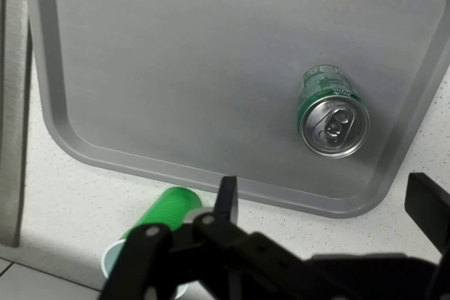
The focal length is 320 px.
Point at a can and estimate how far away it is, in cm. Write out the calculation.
Pixel: (334, 116)
Opposite edges: (298, 111), (367, 111)
Span in pixels = 367 - 298 = 69 px
Real span ≈ 5.1 cm
Distance from the camera = focal length · real span / span in pixels = 320 · 5.1 / 69 = 23.7 cm
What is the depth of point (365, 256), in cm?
10.1
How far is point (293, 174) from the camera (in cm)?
38.3
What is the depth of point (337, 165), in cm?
37.2
